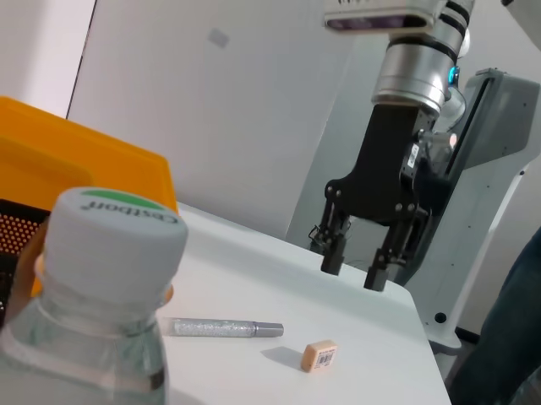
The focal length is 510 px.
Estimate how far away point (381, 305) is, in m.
0.667
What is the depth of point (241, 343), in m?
0.449
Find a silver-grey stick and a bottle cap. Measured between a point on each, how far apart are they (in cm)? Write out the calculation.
Silver-grey stick: at (172, 326), depth ≈ 42.2 cm
Bottle cap: at (115, 244), depth ≈ 11.1 cm
Difference in the image plane ≈ 10.1 cm
Depth difference = 42.2 − 11.1 = 31.1 cm
Straight-line distance = √(difference in the image plane² + depth difference²) = √(10.1² + 31.1²) = 32.7 cm
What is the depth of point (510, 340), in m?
1.275
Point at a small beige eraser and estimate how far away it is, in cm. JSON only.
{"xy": [319, 353], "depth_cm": 43.9}
